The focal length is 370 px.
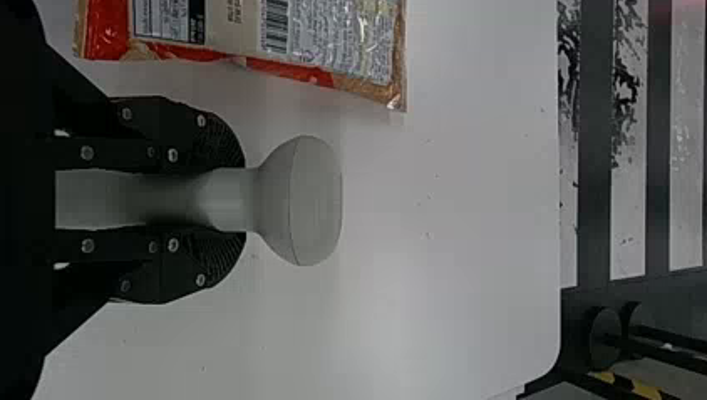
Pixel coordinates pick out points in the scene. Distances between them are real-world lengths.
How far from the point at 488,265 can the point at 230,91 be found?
0.991ft

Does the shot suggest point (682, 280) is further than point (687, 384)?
Yes

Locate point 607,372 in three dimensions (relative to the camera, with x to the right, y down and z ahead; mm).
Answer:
(1313, 894, 1851)

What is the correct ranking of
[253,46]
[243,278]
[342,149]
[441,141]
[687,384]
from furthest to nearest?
[687,384] → [441,141] → [342,149] → [243,278] → [253,46]

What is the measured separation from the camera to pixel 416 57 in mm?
339

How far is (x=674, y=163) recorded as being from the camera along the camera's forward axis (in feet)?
7.71

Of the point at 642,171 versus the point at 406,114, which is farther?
the point at 642,171

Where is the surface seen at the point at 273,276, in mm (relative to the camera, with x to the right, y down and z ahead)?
(-59, 58, 273)

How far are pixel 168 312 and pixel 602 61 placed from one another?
237.0 cm

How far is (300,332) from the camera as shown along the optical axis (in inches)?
11.14

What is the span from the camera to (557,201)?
44.7 cm

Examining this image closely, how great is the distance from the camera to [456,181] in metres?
0.36

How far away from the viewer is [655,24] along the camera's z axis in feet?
7.30

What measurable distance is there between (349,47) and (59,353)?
0.26m

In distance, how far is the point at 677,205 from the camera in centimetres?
237.8

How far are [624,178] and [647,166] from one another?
0.971ft

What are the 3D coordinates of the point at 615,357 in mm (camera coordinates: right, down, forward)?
(1374, 827, 1875)

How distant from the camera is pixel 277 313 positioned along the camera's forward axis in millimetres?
274

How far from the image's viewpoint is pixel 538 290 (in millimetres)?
428

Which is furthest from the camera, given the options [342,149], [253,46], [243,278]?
[342,149]

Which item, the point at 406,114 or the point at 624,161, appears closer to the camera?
the point at 406,114

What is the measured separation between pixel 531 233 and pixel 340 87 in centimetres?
29.1

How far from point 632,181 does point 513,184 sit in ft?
7.26
